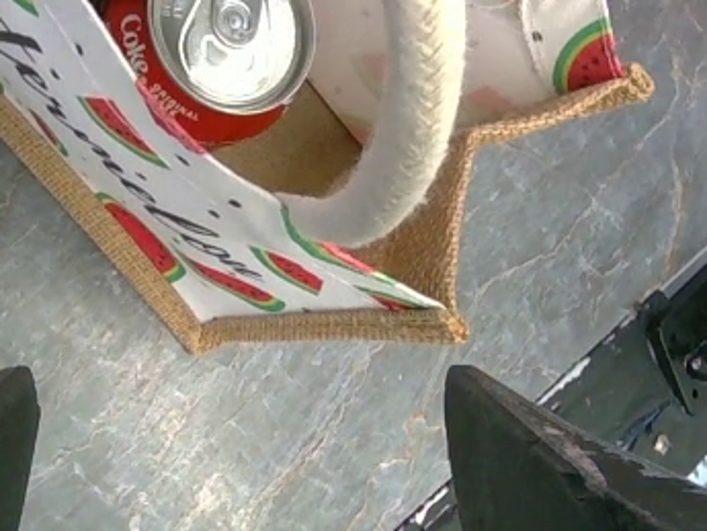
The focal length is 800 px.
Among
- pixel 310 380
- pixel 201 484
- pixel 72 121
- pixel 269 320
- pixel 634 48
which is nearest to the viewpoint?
pixel 72 121

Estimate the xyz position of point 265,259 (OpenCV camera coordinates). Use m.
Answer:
(-0.026, -0.002, 0.234)

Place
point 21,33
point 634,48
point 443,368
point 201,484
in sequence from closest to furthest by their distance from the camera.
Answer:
1. point 21,33
2. point 201,484
3. point 443,368
4. point 634,48

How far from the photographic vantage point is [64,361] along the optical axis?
307mm

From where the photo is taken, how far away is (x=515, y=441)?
110 mm

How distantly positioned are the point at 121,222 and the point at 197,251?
61 mm

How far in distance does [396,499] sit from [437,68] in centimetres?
33.0

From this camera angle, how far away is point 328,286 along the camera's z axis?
0.235m

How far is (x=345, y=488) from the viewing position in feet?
1.258

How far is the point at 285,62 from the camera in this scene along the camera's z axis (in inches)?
9.34

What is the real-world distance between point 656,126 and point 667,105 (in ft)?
0.057

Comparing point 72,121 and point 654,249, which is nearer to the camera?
point 72,121

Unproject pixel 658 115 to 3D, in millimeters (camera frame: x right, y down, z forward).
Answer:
(189, -94, 528)

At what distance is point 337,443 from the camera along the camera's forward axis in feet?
1.250

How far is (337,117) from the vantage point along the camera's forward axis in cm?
38.0

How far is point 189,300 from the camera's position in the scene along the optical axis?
32.7 cm

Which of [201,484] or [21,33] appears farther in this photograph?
[201,484]

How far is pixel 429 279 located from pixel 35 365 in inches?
6.59

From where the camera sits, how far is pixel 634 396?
50.3cm

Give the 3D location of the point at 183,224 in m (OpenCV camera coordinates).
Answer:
(-0.051, -0.012, 0.236)

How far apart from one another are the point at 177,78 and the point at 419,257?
84 millimetres

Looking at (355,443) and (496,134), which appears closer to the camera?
(496,134)

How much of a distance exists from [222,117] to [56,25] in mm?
59
